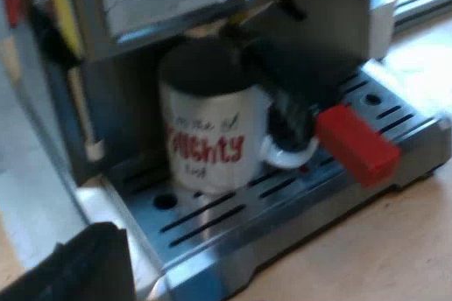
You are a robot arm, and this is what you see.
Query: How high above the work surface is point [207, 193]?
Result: 2.2 in
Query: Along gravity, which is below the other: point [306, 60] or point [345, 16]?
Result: point [306, 60]
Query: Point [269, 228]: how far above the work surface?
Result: 2.0 in
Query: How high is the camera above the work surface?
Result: 14.7 in
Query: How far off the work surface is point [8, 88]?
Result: 1.8 in
